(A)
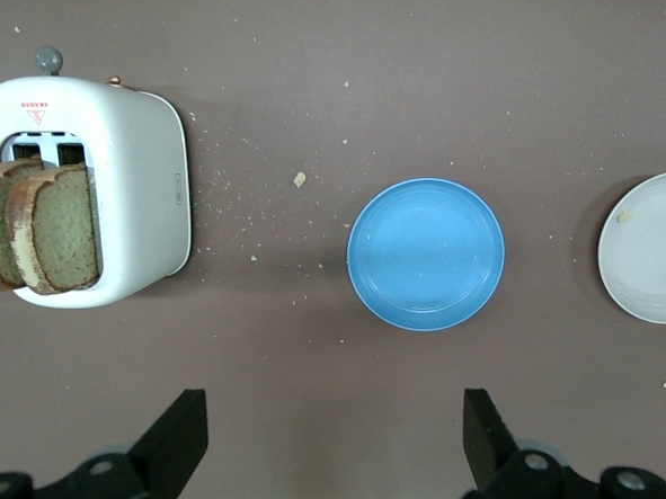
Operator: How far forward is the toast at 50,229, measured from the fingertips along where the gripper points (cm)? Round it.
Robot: 20 cm
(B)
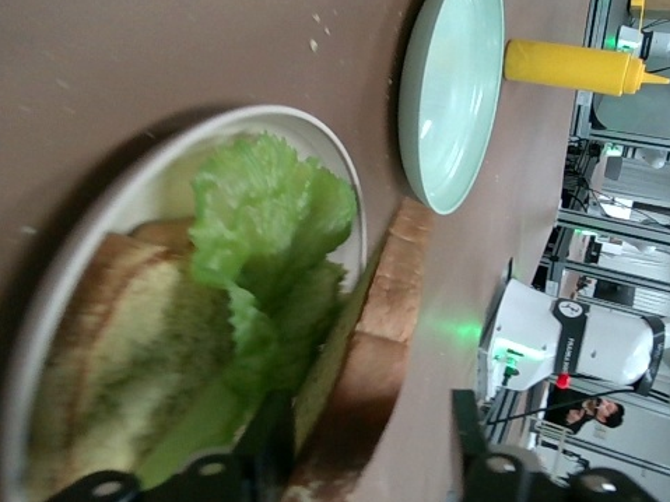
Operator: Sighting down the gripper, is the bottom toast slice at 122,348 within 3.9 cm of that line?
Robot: no
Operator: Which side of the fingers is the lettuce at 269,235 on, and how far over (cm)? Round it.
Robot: left: 4 cm
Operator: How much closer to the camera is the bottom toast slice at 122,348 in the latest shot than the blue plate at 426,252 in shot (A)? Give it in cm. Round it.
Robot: 40 cm
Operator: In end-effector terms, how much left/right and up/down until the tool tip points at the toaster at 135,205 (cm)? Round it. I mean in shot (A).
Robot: left: 22 cm; up: 7 cm
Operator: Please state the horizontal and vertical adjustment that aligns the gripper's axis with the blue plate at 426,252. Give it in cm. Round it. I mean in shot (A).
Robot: right: 9 cm; up: 0 cm
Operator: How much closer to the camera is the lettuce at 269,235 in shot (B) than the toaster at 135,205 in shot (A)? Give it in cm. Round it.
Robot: 23 cm
